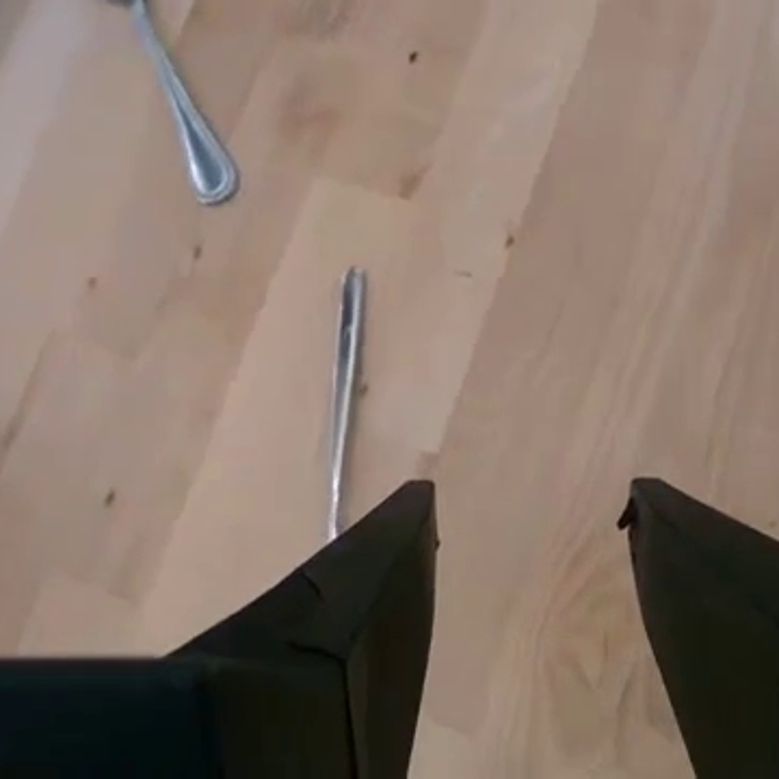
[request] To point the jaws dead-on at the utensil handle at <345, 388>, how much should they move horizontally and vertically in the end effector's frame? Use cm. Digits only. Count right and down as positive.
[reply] (-6.2, 3.9)
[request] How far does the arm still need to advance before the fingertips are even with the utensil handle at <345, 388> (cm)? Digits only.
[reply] 17.2
